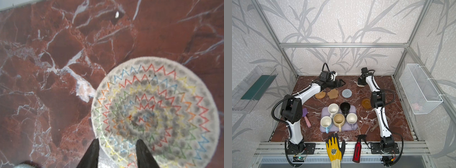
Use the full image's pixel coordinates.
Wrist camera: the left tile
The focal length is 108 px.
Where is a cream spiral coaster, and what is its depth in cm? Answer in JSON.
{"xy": [155, 117], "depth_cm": 9.3}
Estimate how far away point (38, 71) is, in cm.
14.0
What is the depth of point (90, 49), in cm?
11.6
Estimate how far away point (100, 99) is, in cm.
10.7
